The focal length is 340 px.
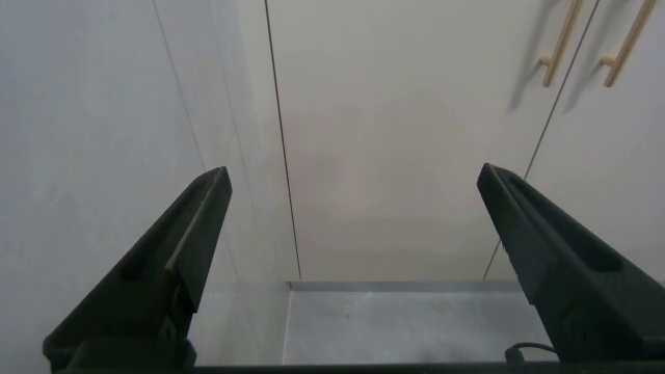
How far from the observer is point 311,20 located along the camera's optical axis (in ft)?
1.287

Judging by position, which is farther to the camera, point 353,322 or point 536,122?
point 353,322

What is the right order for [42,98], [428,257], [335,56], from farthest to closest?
[428,257], [335,56], [42,98]

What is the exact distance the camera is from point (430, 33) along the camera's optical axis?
0.405m

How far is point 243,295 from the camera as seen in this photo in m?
0.412

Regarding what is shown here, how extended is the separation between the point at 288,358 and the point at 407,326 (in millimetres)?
272

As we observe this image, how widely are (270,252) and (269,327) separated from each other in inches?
5.03

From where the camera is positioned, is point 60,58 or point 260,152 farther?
point 260,152

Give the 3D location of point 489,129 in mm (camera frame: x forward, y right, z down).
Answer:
(489, 228, -88)

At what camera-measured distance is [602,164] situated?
530 millimetres

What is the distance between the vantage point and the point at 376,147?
0.503m

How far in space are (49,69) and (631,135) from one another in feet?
2.197

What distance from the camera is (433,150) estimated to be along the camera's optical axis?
508 millimetres

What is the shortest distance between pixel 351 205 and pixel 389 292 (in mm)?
334

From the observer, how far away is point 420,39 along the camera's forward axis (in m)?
0.409

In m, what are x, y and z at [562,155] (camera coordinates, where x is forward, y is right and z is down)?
(0.519, 0.356, -0.053)

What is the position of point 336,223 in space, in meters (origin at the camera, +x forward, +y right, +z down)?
(0.602, 0.007, 0.060)

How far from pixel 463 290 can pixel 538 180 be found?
371 mm

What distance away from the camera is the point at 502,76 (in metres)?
0.440

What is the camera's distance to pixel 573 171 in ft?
1.764

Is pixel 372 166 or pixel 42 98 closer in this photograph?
pixel 42 98

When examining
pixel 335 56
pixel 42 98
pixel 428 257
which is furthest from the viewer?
pixel 428 257

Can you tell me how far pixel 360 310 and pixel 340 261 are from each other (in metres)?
0.188
